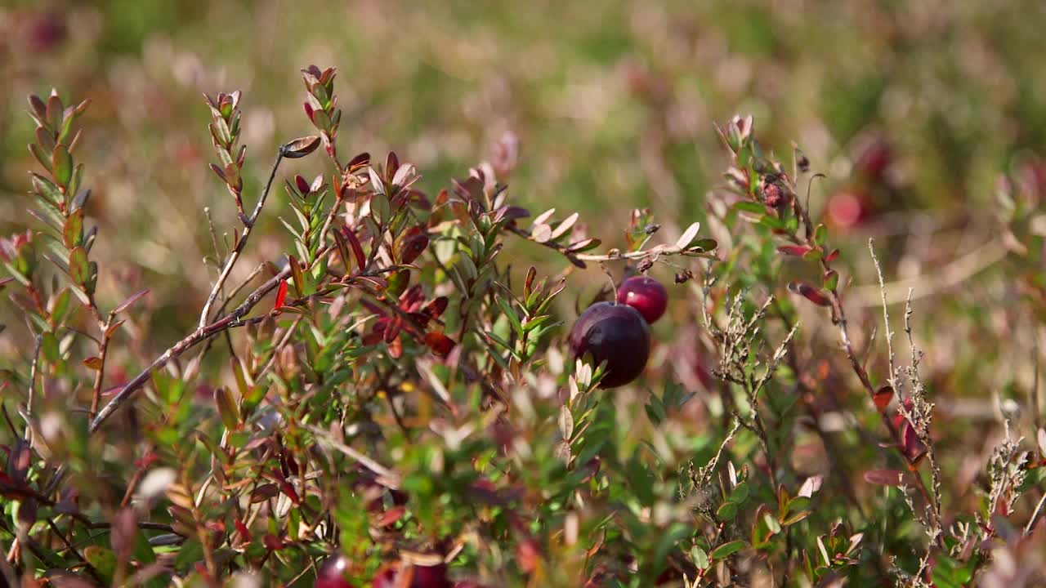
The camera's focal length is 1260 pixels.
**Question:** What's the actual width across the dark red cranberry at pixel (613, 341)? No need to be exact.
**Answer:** 16 millimetres

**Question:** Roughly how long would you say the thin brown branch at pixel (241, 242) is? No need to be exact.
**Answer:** 38 millimetres

